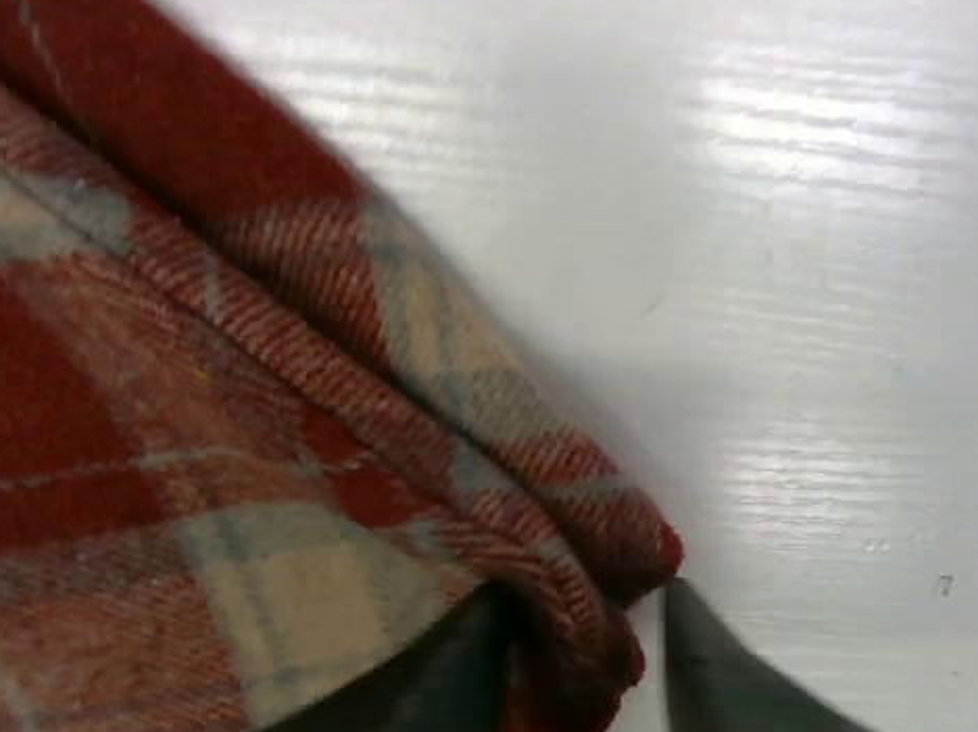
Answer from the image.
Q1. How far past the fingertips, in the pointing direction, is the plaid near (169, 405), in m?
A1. About 0.02 meters.

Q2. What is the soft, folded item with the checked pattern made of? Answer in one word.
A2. Fabric

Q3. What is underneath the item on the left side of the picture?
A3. A shiny white surface

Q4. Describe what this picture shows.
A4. A folded piece of red, beige and grey plaid cloth lies on a shiny white surface, with blurry dark gripper tips at the bottom edge.

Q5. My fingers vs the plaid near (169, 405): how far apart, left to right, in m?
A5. 0.07 meters left, roughly.

